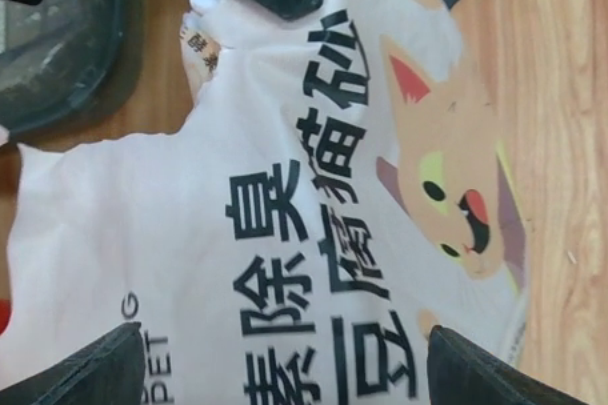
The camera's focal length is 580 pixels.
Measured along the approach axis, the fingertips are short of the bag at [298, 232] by 31 mm.
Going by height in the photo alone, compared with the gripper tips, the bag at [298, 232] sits higher.
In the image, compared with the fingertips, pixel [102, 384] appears lower.
